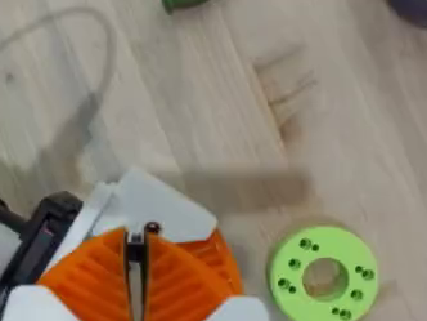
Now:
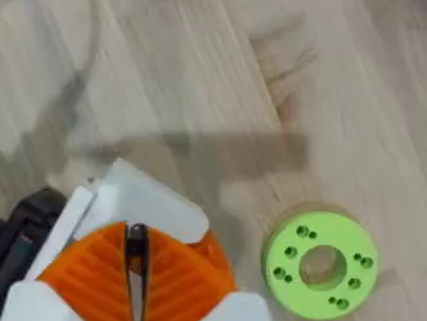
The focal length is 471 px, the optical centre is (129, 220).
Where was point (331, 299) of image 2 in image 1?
[334, 310]
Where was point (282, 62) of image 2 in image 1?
[283, 87]
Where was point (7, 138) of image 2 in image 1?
[24, 154]
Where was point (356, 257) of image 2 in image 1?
[358, 269]
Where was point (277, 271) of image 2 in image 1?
[281, 282]
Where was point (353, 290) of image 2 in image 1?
[355, 301]
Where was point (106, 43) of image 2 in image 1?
[119, 67]
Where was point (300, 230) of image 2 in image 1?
[303, 242]
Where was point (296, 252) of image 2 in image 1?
[299, 263]
